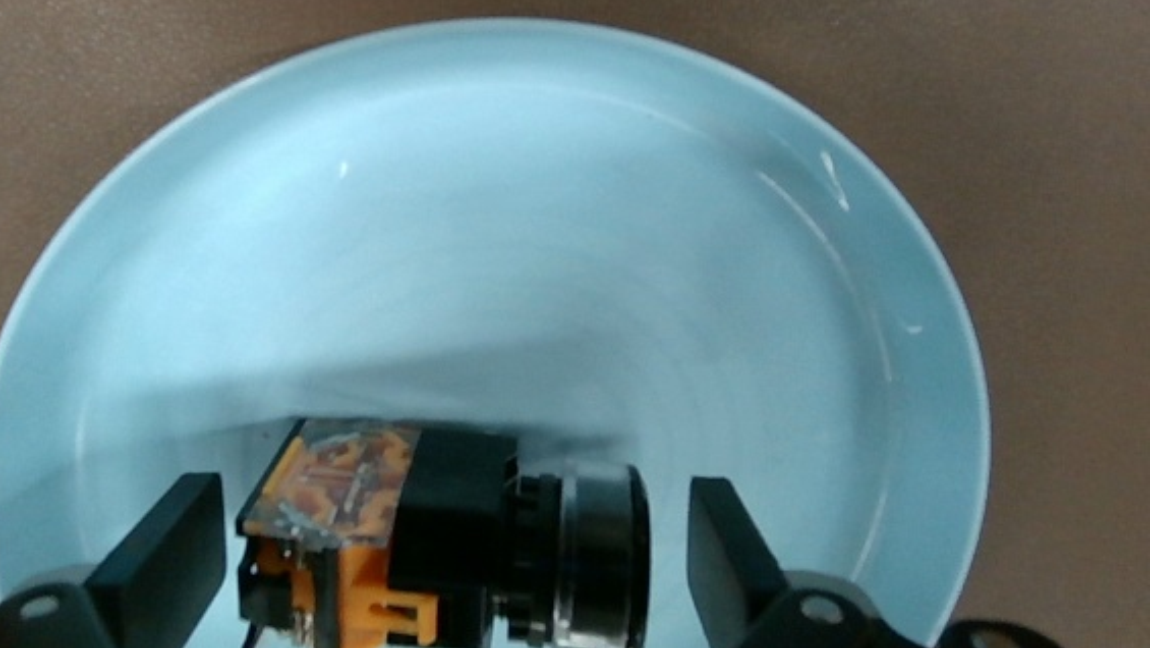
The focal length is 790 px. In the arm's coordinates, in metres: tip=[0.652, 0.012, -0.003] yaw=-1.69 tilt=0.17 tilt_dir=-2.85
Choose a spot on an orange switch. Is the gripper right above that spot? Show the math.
Orange switch: at (440, 559)
Where the gripper would land: (455, 519)
Error right in the picture ≈ -0.002 m
Error up in the picture ≈ 0.017 m, ignoring height (the point only appears below the landing spot because of the viewpoint)
Picture right, in the arm's axes = (cos(yaw), sin(yaw)) = (cos(-1.69), sin(-1.69)) = (-0.119, -0.993)
Picture up, in the arm's axes = (-sin(yaw), cos(yaw)) = (0.993, -0.119)
Move = error right × picture right + error up × picture up = -0.002 × (-0.119, -0.993) + 0.017 × (0.993, -0.119) = (0.017, 0.000) m
Goal = tip + move = (0.652, 0.012) + (0.017, 0.000) = (0.669, 0.012) m
Length of the move = √(0.017² + 0.000²) = 0.017 m
Lined up (within 0.02 m)? 0.017 < 0.02, so yes
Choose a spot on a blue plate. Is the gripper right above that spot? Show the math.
Blue plate: at (520, 214)
Where the gripper would land: (455, 519)
Error right in the picture ≈ 0.014 m
Error up in the picture ≈ 0.066 m
Picture right, in the arm's axes = (cos(yaw), sin(yaw)) = (cos(-1.69), sin(-1.69)) = (-0.119, -0.993)
Picture up, in the arm's axes = (-sin(yaw), cos(yaw)) = (0.993, -0.119)
Move = error right × picture right + error up × picture up = 0.014 × (-0.119, -0.993) + 0.066 × (0.993, -0.119) = (0.064, -0.022) m
Goal = tip + move = (0.652, 0.012) + (0.064, -0.022) = (0.716, -0.010) m
Length of the move = √(0.064² + (-0.022)²) = 0.068 m
Lined up (within 0.02 m)? 0.068 ≥ 0.02, so no
